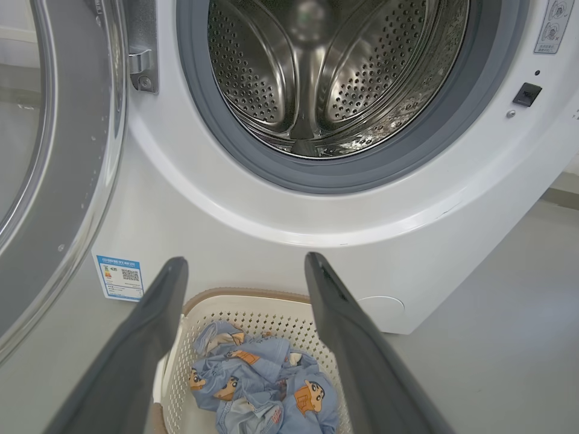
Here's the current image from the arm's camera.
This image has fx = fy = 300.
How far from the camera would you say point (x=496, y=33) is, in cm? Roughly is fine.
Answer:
28 centimetres
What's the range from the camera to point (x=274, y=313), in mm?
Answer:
457 millimetres
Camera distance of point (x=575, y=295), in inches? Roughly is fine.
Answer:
33 inches
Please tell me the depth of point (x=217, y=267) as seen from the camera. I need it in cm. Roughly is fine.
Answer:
43 centimetres
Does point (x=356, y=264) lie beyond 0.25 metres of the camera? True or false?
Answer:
true
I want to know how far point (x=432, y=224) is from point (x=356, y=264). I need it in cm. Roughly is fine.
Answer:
11 centimetres
